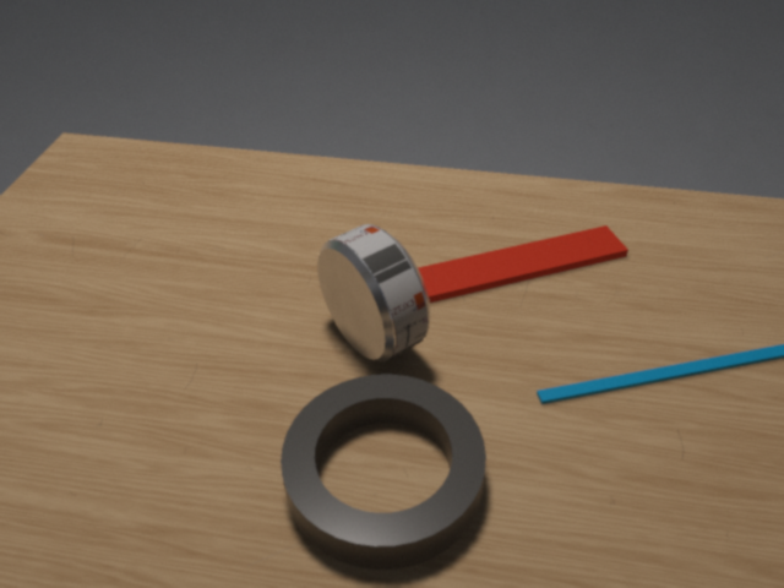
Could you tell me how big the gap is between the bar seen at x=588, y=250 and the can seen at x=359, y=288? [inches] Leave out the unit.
0.3
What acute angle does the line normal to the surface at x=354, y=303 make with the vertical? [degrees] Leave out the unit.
90
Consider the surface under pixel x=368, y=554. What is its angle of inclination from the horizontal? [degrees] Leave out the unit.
90
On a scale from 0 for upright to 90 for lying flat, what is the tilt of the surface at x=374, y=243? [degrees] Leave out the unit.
87
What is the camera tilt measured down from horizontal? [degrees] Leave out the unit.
42
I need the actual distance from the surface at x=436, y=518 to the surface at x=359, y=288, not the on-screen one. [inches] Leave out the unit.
5.6
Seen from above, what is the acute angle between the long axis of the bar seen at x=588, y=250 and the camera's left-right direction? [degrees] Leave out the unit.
18
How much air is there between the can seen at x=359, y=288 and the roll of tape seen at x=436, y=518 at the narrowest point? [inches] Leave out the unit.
0.5
